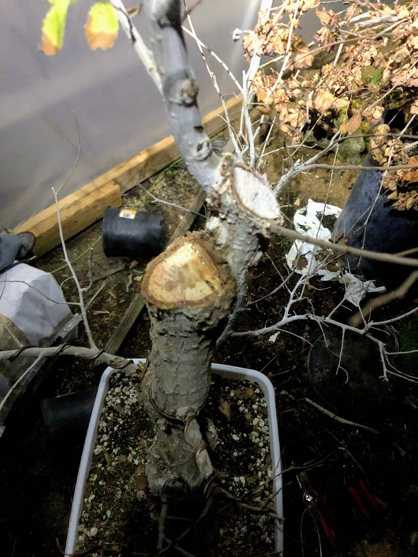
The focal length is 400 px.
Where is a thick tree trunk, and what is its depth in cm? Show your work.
Position in the image: (182, 354)
Opposite edges: (160, 492), (191, 235)
Size in the image = sqrt((191 - 160)^2 + (492 - 235)^2) = 259 px
True size ≈ 31.8 cm
Distance = focal length * true size / size in the image = 400 * 31.8 / 259 = 49.1 cm
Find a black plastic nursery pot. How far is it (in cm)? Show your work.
Position in the image: (68, 418)
Opposite edges: (55, 450), (79, 391)
Size in the image = sqrt((79 - 55)^2 + (450 - 391)^2) = 64 px
True size ≈ 12.8 cm
Distance = focal length * true size / size in the image = 400 * 12.8 / 64 = 80.0 cm
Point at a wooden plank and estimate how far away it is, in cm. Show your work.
Position in the image: (108, 187)
Opposite edges: (36, 236), (242, 101)
Size in the image = sqrt((242 - 36)^2 + (236 - 101)^2) = 246 px
True size ≈ 70.8 cm
Distance = focal length * true size / size in the image = 400 * 70.8 / 246 = 115.1 cm
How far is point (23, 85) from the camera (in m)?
0.847
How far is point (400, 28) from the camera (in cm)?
68.6
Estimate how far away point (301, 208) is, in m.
1.262
